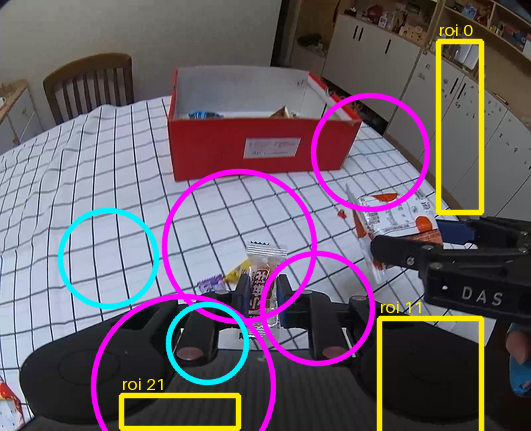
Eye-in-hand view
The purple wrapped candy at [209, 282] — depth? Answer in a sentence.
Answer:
Along the camera's viewing axis, the purple wrapped candy at [209, 282] is 25.7 cm out.
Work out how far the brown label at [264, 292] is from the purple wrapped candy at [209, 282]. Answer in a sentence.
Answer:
The distance separating the brown label at [264, 292] and the purple wrapped candy at [209, 282] is roughly 12.7 cm.
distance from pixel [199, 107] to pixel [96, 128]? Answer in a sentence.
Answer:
Pixel [96, 128] lies at a distance from pixel [199, 107] of about 22.8 cm.
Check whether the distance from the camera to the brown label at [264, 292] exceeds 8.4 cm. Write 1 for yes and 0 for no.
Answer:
1
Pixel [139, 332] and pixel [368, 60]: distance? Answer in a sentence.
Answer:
The real-world distance between pixel [139, 332] and pixel [368, 60] is approximately 244.5 cm.
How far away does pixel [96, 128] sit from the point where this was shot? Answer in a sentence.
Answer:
Pixel [96, 128] is at a depth of 40.3 cm.
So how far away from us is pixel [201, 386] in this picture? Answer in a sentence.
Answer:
In this image, the depth of pixel [201, 386] is roughly 4.7 cm.
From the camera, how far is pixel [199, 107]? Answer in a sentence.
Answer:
In this image, the depth of pixel [199, 107] is roughly 45.3 cm.
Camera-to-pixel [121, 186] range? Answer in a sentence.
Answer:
The distance between the lens and pixel [121, 186] is 32.8 cm.
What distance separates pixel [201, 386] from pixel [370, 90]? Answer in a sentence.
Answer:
Between pixel [201, 386] and pixel [370, 90], the distance is 243.1 cm.
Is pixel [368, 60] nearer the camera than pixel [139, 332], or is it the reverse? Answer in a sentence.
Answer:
From the camera's viewpoint, the closer of pixel [368, 60] and pixel [139, 332] is pixel [139, 332].
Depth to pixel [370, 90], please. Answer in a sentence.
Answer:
The camera is separated from pixel [370, 90] by 188.6 cm.
